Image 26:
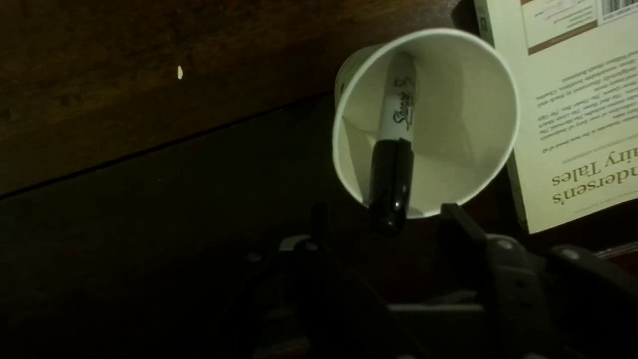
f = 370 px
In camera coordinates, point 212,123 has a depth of 275 millimetres.
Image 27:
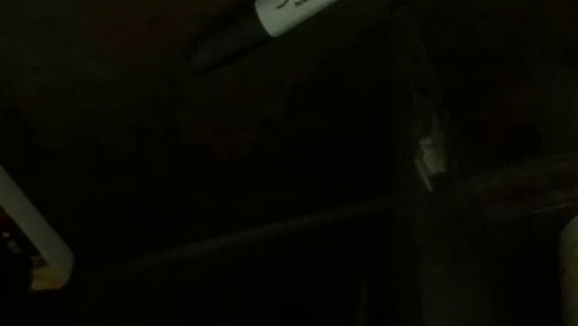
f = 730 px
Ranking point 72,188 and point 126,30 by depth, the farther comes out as point 72,188.
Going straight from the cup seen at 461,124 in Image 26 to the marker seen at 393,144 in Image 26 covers 45 millimetres.
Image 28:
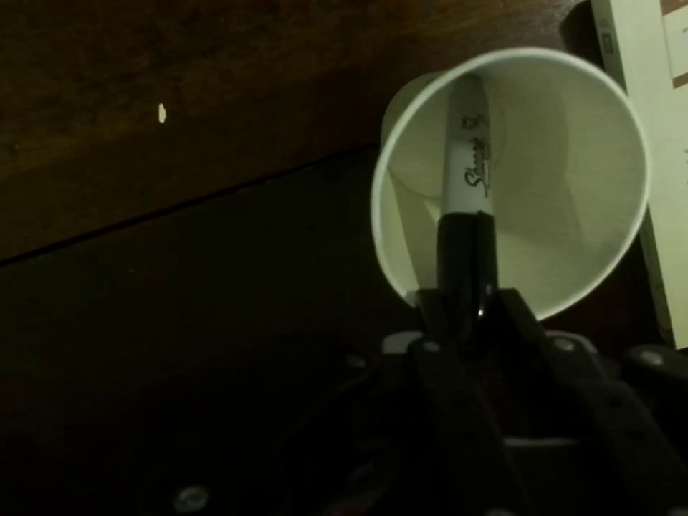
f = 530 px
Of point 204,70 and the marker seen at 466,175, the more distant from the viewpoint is point 204,70.
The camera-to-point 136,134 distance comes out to 265 millimetres.
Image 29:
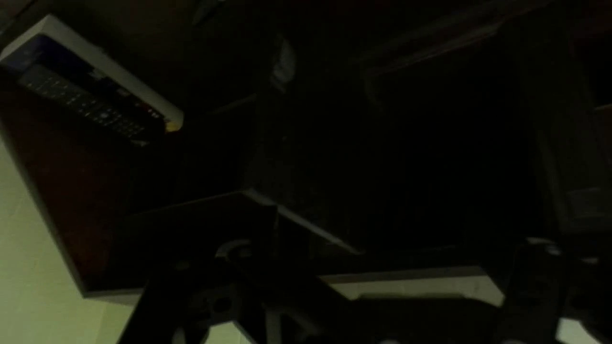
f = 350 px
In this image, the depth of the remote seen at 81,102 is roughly 441 millimetres.
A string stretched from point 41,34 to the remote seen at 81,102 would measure 86 millimetres.
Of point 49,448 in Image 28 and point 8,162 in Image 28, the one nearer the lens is point 8,162 in Image 28.
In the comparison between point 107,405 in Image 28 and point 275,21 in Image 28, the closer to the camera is point 275,21 in Image 28.
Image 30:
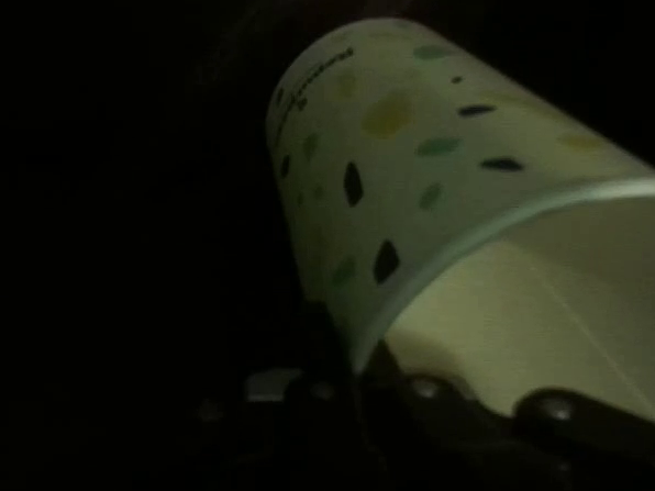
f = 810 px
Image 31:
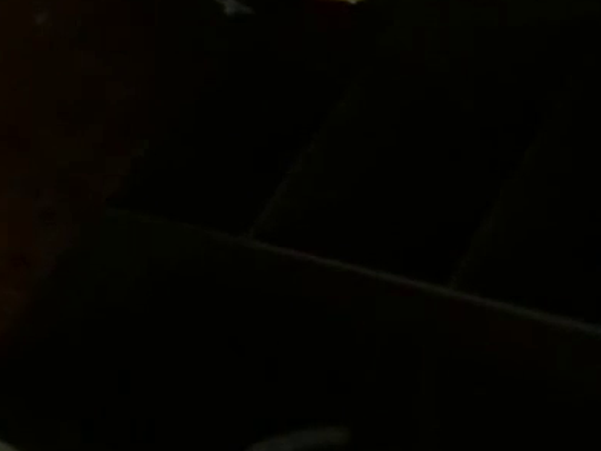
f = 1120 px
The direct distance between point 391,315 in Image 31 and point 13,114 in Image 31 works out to 229 millimetres.
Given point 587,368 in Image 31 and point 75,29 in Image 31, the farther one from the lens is point 75,29 in Image 31.
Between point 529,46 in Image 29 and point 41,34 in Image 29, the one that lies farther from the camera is point 41,34 in Image 29.
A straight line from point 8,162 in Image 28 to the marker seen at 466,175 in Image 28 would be 228 millimetres long.
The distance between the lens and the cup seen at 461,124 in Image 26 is 203 millimetres.
